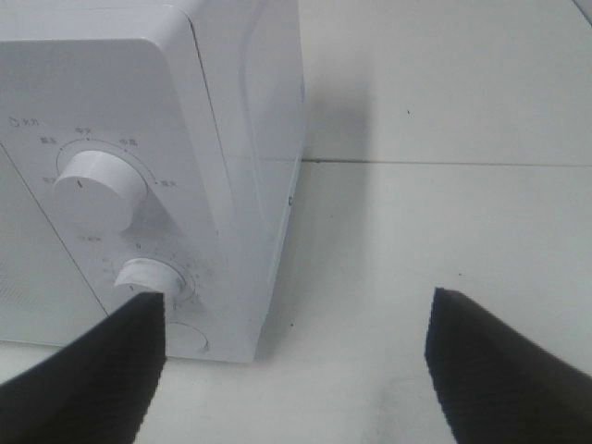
Query: I want to know how far the point at x=279, y=300 is from the camera. No need to be exact.
Result: 0.39 m
Query: Please tell me the depth of the point at x=485, y=245 as seen from the camera. No need to be exact.
Result: 0.41 m
Query: How far does the camera sit from the point at x=272, y=191? No need to be exact.
Result: 0.37 m
Query: camera-to-point at x=489, y=83 minus camera-to-point at x=75, y=320? No need to be exact.
Result: 0.28 m
Query: How far does the point at x=309, y=252 sit from the point at x=485, y=245? No need to be exact.
Result: 0.16 m
Query: Between the point at x=489, y=83 and the point at x=279, y=300, what's the distance? No need to be exact.
Result: 0.42 m
